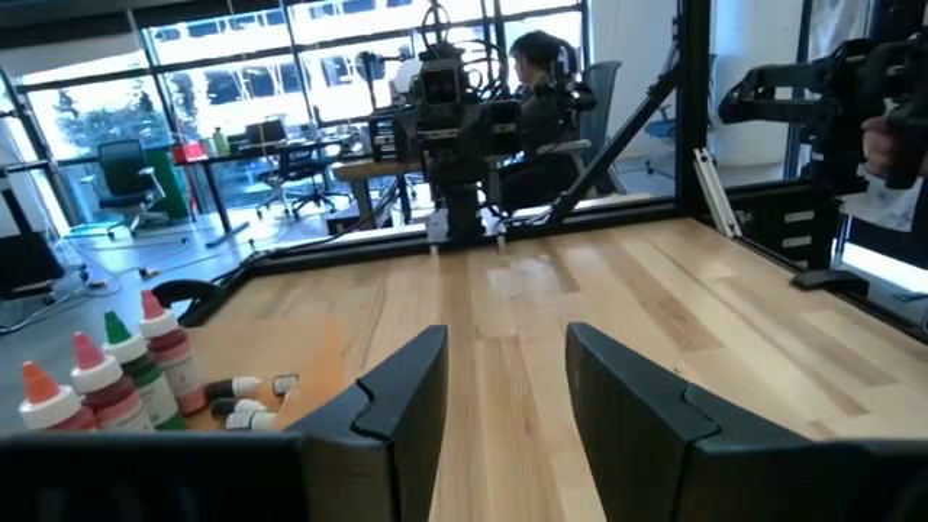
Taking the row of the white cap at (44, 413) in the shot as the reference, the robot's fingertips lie above it.
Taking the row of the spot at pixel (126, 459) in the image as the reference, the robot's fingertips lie above it.
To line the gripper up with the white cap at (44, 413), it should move 27.1 centimeters left and 12.8 centimeters down.
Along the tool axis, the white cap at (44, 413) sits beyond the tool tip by 14.0 centimeters.
